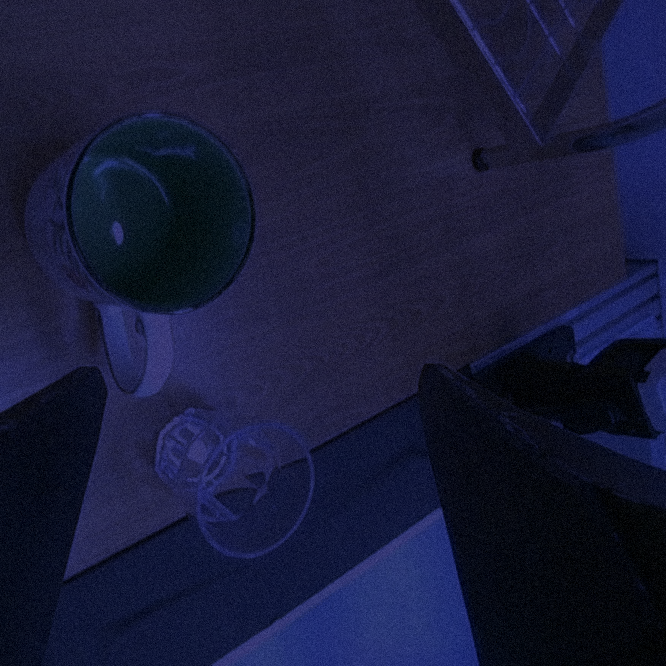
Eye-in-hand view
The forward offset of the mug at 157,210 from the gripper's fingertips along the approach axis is 22 centimeters.
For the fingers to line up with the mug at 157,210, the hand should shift 7 centimeters to the left.
